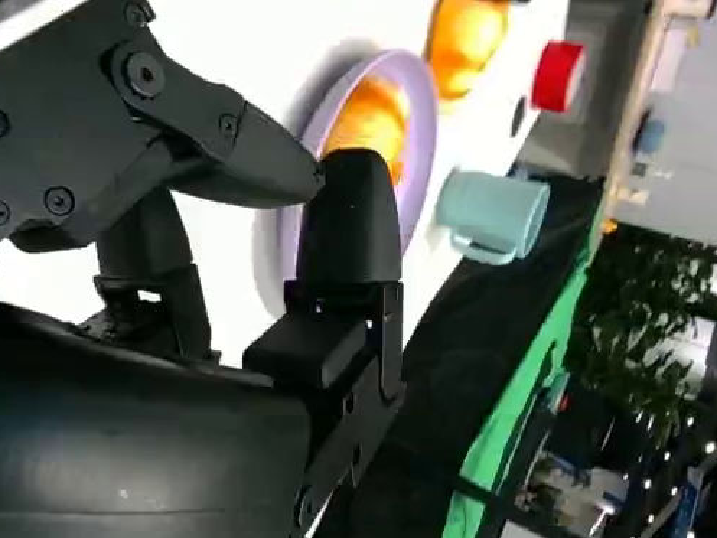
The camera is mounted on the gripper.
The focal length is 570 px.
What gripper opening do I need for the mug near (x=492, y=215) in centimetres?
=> 11
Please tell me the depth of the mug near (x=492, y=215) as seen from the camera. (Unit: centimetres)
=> 57
